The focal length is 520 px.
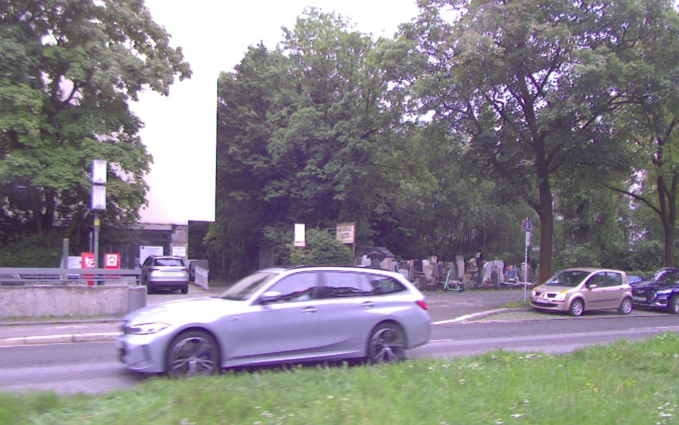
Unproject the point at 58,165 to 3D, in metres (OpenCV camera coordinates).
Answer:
(-9.62, -1.56, 17.48)

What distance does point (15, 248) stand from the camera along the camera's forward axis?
18.3m

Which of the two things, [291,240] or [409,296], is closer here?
[409,296]

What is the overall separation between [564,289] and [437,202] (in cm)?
2724

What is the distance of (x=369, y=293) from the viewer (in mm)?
7565

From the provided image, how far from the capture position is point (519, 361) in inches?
257

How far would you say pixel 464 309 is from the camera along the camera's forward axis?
1638 cm

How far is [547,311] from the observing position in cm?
1754

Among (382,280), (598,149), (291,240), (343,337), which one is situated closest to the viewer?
(343,337)

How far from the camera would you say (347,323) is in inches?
289

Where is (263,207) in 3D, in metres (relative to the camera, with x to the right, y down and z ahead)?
(-4.73, -0.30, 32.54)

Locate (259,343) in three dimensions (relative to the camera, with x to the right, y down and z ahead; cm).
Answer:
(-105, 165, 672)

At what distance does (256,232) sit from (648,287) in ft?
73.6

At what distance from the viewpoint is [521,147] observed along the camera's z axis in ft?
76.6

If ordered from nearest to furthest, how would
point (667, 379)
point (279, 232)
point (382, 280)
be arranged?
point (667, 379) < point (382, 280) < point (279, 232)

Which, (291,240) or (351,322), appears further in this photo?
(291,240)

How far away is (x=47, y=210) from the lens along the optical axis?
66.7ft

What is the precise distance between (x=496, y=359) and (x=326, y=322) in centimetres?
223

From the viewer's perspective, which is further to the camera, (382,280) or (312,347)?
(382,280)

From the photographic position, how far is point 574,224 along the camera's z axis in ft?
135

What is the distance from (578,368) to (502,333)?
5088mm

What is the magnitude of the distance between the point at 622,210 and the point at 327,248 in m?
27.4

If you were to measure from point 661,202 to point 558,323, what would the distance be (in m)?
16.1
